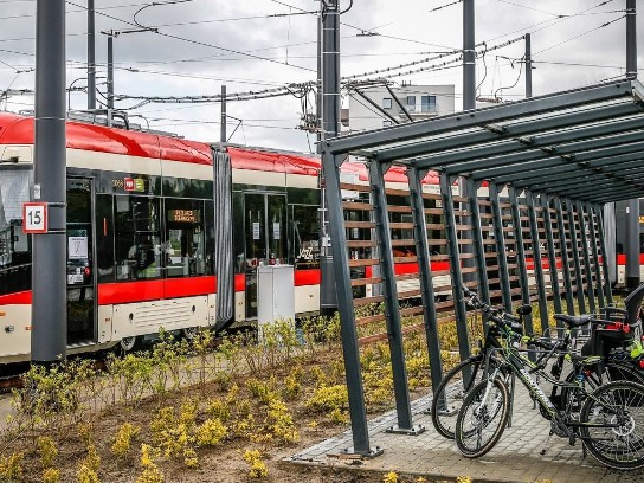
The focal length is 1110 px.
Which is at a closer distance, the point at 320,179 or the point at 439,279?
the point at 320,179

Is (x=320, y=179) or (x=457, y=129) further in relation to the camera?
(x=320, y=179)

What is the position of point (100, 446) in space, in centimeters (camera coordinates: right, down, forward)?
(-193, 179, 952)

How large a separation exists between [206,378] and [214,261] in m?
4.23

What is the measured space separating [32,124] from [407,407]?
688cm

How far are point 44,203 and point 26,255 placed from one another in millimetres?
3045

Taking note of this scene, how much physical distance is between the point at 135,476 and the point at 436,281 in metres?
16.5

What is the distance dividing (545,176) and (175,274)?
613 centimetres

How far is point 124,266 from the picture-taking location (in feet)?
51.0

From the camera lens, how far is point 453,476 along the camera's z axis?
26.7 ft

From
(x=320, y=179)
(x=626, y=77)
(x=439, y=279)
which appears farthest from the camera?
(x=439, y=279)

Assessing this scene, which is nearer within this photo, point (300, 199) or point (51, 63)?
point (51, 63)

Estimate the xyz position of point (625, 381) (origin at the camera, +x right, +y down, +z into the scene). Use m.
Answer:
(2.21, 1.02, 8.16)

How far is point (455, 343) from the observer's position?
16.6 meters

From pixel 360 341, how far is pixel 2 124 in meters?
6.14

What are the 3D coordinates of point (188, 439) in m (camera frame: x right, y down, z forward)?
(-1.13, 1.68, 9.33)

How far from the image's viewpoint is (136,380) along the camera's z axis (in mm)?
12644

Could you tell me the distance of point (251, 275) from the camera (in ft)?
62.4

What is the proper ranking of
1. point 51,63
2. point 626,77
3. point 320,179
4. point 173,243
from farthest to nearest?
point 320,179 → point 173,243 → point 51,63 → point 626,77

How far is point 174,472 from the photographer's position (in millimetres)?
8522

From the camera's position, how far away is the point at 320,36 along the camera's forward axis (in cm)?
1986

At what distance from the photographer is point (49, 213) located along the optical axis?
35.6 ft

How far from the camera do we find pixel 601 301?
2109cm
